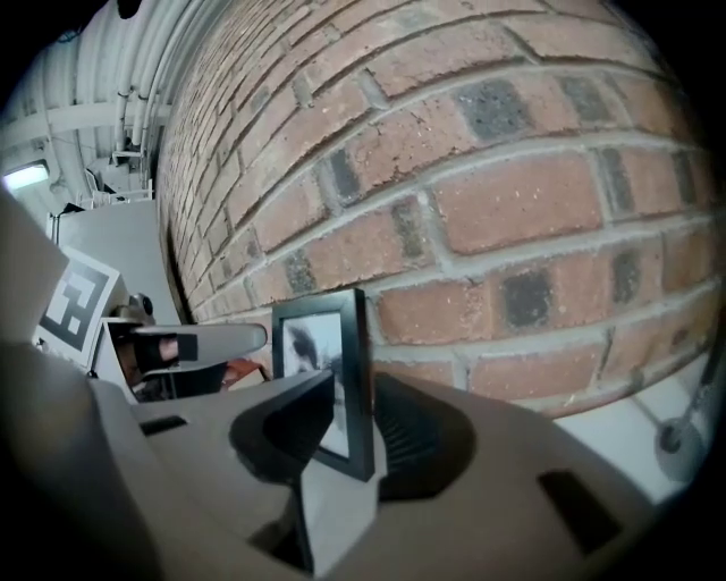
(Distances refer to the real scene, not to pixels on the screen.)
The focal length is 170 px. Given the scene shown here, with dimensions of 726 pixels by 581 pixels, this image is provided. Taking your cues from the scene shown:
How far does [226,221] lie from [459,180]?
29.5 cm

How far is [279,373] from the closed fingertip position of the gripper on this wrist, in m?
0.081

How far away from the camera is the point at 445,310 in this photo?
105 mm

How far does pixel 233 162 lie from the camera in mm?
176

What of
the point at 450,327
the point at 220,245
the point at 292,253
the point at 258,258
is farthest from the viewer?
the point at 220,245

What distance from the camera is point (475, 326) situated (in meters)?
0.097

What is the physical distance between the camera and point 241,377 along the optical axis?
9.93 inches

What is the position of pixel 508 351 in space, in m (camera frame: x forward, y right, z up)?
(0.088, 0.103, -0.041)

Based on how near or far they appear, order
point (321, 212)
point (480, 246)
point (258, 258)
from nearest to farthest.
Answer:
point (480, 246) < point (321, 212) < point (258, 258)

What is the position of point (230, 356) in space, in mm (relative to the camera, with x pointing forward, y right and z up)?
(108, -94, -50)

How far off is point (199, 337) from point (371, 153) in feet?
0.553

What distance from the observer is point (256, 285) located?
0.211m

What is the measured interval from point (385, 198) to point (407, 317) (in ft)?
0.275

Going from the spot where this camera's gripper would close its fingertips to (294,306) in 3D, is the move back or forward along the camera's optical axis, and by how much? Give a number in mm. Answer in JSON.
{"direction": "forward", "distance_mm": 37}

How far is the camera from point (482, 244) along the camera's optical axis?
0.083 m

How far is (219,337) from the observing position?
102 mm

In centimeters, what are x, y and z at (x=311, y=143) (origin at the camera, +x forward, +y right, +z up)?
(11.5, -3.6, 12.3)

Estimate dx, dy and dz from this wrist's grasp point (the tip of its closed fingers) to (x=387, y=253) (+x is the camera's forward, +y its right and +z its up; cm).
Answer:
(0.8, 2.9, 7.8)

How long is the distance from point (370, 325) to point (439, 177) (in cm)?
11.5

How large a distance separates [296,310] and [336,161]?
0.124 meters

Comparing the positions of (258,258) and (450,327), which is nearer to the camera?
(450,327)

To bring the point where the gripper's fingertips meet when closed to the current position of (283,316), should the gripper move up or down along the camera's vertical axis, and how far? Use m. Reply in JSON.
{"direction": "up", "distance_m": 0.030}

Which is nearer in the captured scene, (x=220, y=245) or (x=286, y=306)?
(x=286, y=306)

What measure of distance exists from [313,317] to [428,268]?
94 mm

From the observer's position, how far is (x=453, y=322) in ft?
0.341

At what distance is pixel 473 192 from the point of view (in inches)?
3.04

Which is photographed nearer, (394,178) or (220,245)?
(394,178)
